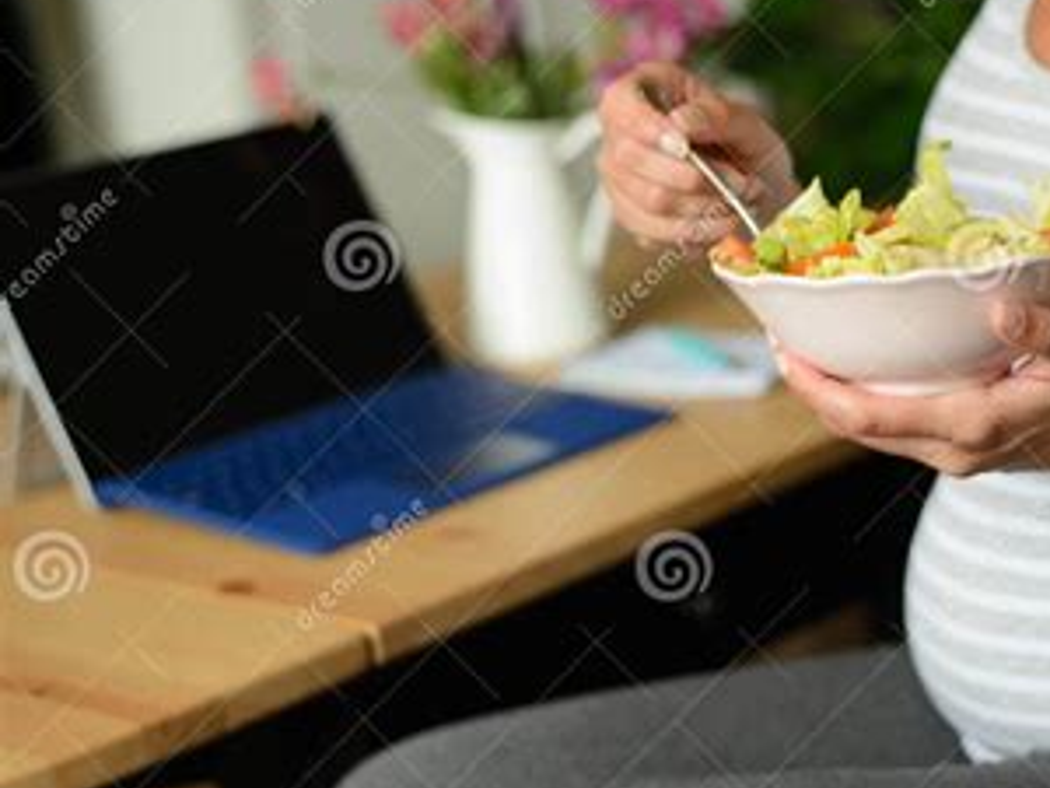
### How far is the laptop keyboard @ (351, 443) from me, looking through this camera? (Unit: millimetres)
1969mm.

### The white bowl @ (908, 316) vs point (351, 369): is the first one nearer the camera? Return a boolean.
True

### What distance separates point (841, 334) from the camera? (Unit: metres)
1.536m.

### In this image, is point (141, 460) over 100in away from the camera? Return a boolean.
False

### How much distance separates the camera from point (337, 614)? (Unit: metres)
1.712m.

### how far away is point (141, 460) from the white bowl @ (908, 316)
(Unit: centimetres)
59.8cm.

